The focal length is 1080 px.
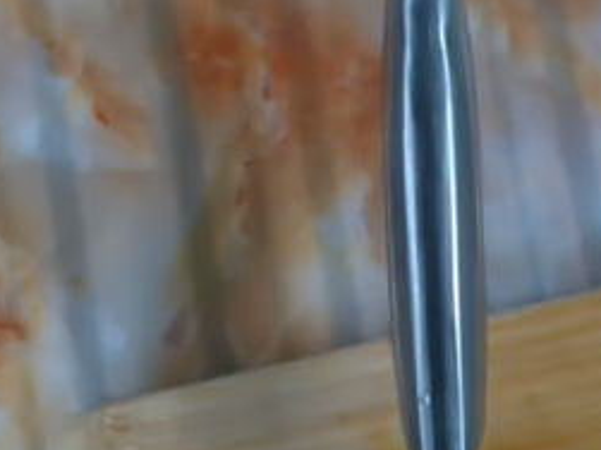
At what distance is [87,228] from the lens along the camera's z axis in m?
0.353

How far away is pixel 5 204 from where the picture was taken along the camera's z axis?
1.178 ft

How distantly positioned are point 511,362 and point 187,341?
101 mm

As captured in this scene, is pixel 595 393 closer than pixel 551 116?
Yes

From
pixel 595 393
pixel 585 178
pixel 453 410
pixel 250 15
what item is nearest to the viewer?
pixel 453 410

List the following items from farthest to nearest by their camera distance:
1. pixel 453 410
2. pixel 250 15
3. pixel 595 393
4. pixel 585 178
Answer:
pixel 250 15 > pixel 585 178 > pixel 595 393 > pixel 453 410

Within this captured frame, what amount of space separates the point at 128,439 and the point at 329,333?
6.5cm

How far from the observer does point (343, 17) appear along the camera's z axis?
34.2cm

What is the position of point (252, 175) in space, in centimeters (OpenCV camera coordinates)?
(-1.5, -1.5, 34.4)

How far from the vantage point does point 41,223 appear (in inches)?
14.02

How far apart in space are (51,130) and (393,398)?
0.139 meters

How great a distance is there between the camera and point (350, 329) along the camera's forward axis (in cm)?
33.4

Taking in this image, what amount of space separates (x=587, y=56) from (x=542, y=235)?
58mm

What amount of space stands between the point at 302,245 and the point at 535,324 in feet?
0.253

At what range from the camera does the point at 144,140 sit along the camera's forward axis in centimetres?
35.2

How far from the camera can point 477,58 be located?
33.3cm

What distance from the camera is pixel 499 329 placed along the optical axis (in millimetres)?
309

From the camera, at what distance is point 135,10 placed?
1.165ft

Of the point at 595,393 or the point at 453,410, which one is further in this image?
the point at 595,393

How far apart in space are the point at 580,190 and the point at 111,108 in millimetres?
150

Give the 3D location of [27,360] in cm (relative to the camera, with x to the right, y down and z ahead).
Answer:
(-8.4, 4.2, 35.4)

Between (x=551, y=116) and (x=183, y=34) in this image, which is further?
(x=183, y=34)

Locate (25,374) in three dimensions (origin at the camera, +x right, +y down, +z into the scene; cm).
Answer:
(-8.4, 4.6, 35.4)
